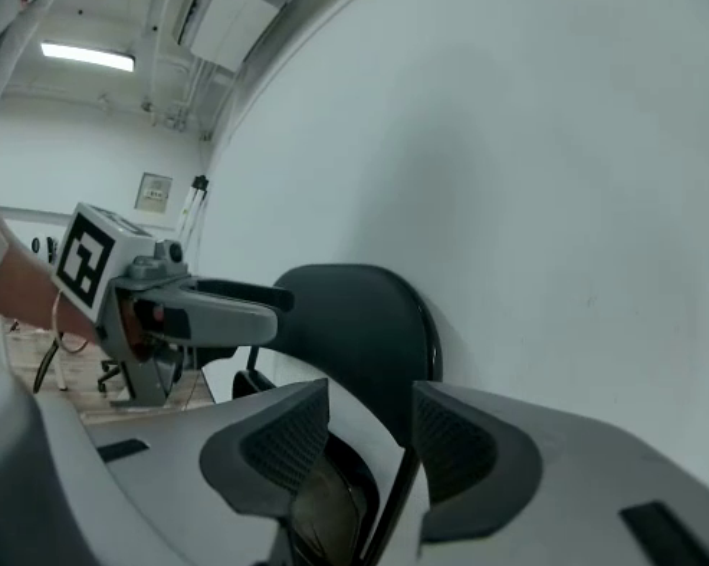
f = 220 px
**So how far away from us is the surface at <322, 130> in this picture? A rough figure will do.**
approx. 20 in

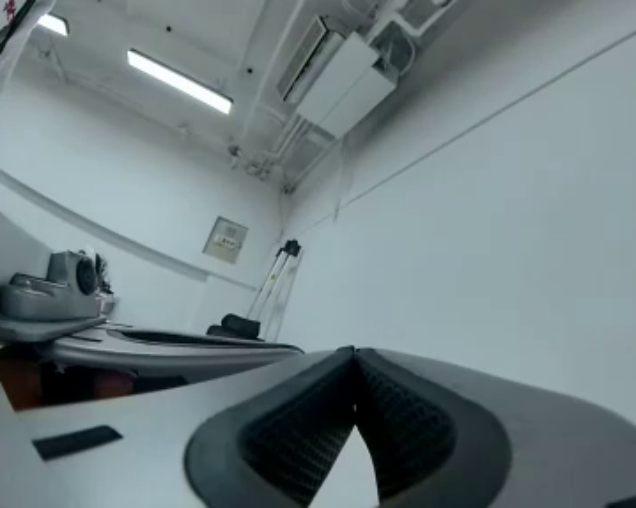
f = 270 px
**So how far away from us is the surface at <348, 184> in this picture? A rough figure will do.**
approx. 96 in

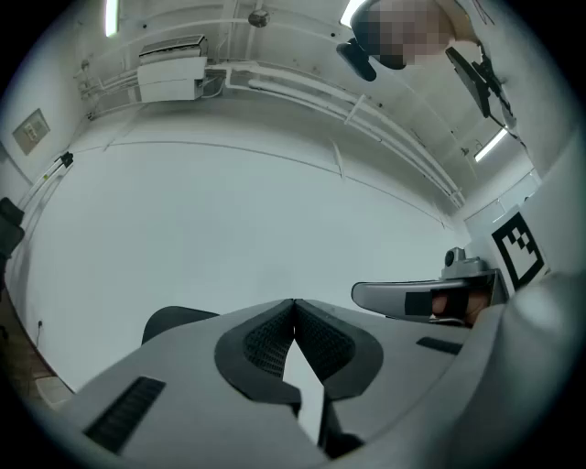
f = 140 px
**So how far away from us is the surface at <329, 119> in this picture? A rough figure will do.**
approx. 79 in

